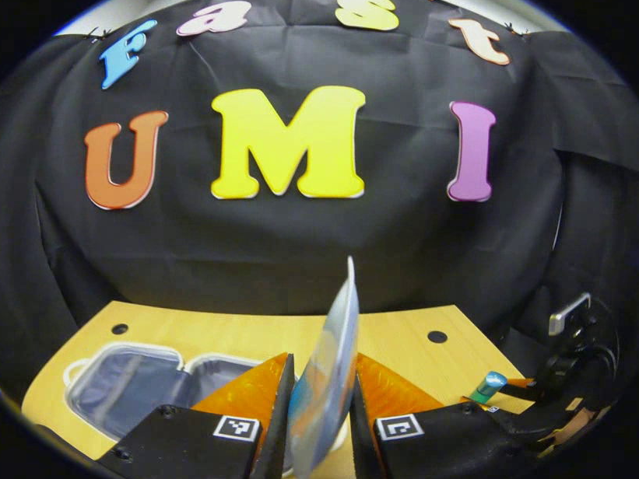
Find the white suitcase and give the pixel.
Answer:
(127, 381)

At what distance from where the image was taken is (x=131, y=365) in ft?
0.953

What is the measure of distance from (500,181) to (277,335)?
2.345 ft

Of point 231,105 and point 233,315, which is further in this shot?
point 233,315

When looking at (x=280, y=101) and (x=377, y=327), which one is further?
(x=377, y=327)

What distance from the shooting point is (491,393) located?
0.218 metres

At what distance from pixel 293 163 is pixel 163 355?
498 millimetres

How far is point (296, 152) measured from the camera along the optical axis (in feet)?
1.566

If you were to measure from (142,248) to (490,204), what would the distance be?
90.6 centimetres

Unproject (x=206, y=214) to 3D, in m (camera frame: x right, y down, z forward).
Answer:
(-0.249, -0.065, 0.502)

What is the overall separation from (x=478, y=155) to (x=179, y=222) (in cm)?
73.9

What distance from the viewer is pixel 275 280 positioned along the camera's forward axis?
0.561 m

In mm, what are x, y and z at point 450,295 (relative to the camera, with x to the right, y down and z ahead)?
(370, 179, 611)

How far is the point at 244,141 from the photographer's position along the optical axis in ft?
1.511

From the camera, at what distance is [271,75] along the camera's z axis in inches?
16.47

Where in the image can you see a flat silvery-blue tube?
(329, 361)

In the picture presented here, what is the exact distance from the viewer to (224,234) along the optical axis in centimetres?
51.8

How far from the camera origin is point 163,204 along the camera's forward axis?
0.483m

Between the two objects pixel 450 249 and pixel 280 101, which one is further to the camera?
pixel 450 249
